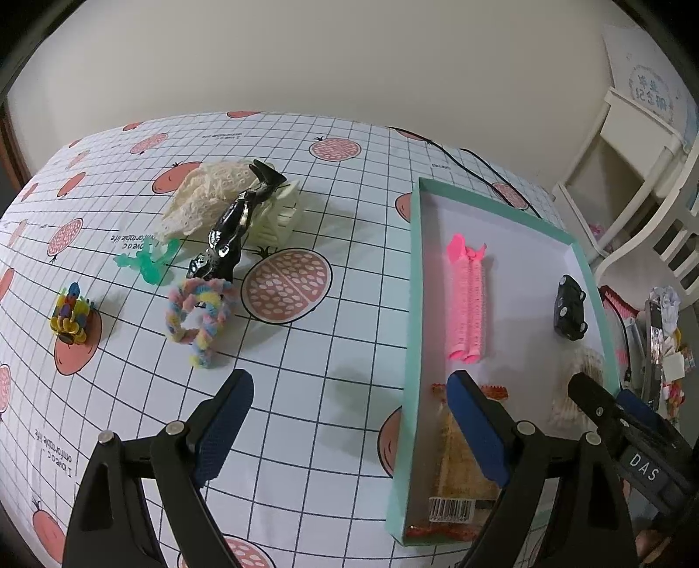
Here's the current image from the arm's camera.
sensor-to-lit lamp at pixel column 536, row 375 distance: Not in frame.
teal tray (x, y): column 416, row 279
